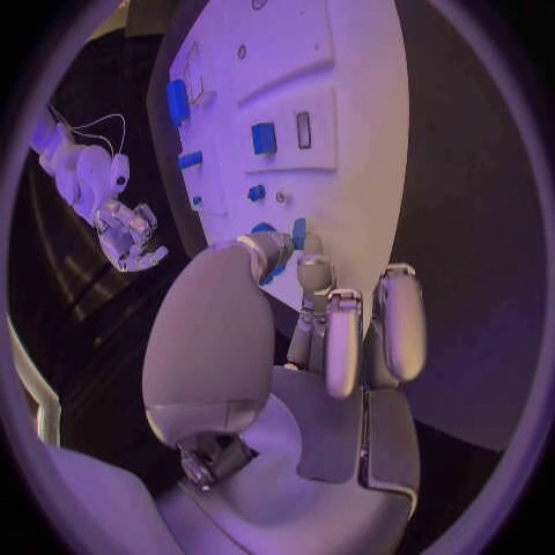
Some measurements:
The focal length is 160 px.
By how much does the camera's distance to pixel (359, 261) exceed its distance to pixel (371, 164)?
47 millimeters
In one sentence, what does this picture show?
It shows a wide, round view of grey robotic parts reaching towards a pale surface with blue pieces on it, with another robot arm to the left.
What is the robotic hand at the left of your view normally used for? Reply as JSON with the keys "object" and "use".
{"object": "robotic hand", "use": "grasping and handling objects"}
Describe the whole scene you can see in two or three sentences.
A robotic hand with smooth grey segments reaches over a pale surface that holds several blue pieces and some outlined slots. On the left, another robotic arm with a jointed hand hangs over a dark area. The view is circular with dark corners, and purple light tints much of it.
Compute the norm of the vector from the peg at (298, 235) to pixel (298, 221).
18 millimeters
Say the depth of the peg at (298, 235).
141 millimeters
